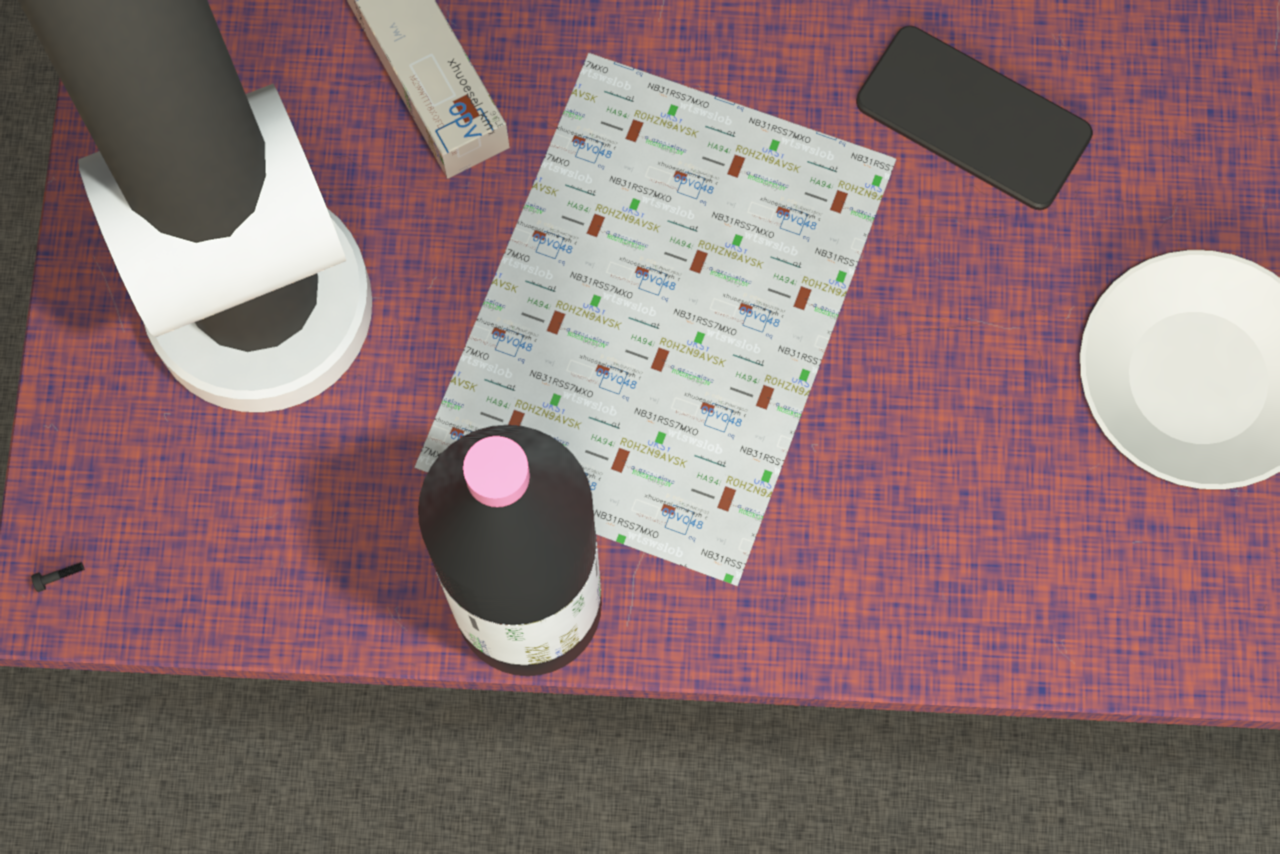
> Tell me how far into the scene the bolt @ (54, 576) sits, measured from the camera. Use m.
1.33 m
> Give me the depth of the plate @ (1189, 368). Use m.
1.37 m
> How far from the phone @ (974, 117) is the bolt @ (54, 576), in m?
0.64 m
